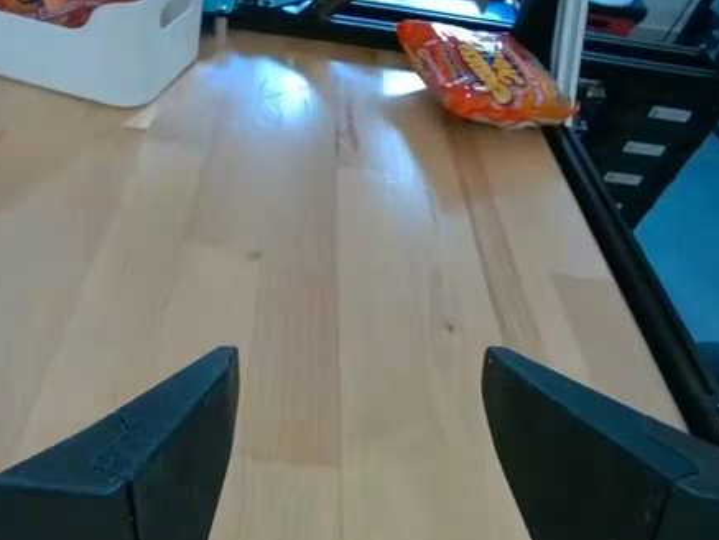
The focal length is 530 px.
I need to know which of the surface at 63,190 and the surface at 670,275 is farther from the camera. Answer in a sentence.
The surface at 670,275, it's more distant.
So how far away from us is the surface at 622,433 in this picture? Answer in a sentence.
The depth is 7.2 cm.
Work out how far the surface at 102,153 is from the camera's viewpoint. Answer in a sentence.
It's 35.1 cm away.
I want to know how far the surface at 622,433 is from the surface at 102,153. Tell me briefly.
Around 36.4 cm, point to point.
